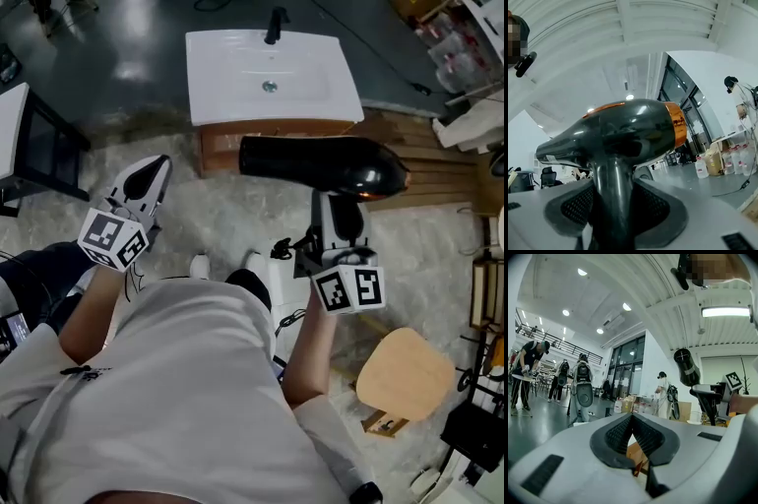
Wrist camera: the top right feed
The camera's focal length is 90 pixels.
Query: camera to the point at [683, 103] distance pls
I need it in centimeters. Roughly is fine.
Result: 408 centimeters.
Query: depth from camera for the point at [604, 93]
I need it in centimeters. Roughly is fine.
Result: 613 centimeters.
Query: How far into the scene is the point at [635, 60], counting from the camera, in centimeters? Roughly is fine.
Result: 452 centimeters.
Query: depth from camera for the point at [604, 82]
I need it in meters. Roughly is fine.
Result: 5.36 meters.
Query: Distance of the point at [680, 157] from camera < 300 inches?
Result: Yes.
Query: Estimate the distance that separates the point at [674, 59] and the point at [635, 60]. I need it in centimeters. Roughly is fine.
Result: 221 centimeters.
